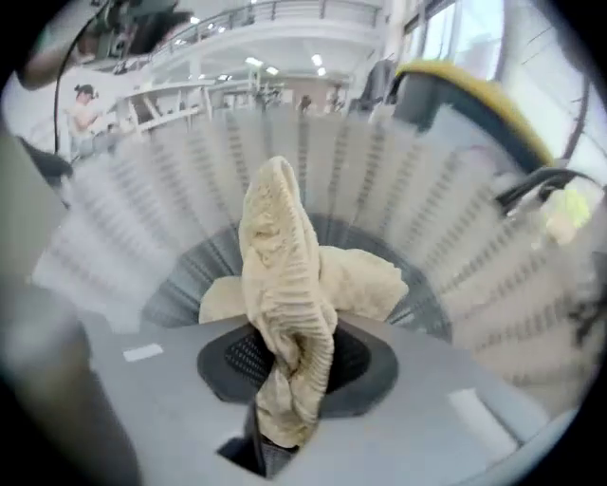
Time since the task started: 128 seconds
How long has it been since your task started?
It has been 128 seconds since the task started.
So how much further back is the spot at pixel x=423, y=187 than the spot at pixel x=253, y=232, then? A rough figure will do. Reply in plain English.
The depth gap between the spot at pixel x=253, y=232 and the farther spot at pixel x=423, y=187 is 31 millimetres.
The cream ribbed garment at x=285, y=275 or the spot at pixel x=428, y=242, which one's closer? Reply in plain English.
Of the spot at pixel x=428, y=242 and the cream ribbed garment at x=285, y=275, the lower depth value goes to the cream ribbed garment at x=285, y=275.
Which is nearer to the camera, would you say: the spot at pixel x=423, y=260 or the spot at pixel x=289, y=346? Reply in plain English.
Looking at the spot at pixel x=423, y=260 and the spot at pixel x=289, y=346, the camera sits closer to the spot at pixel x=289, y=346.
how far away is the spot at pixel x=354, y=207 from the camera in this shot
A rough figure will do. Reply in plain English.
The range from the camera to the spot at pixel x=354, y=207 is 192 millimetres.
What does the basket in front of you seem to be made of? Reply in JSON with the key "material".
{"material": "plastic"}
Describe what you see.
A cream ribbed piece of fabric hangs upright in front of a slotted basket, with a grey surface in the foreground and a bright, large indoor space behind.
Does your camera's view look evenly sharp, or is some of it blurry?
Some of it is blurry, especially the background and the outer parts of the view.
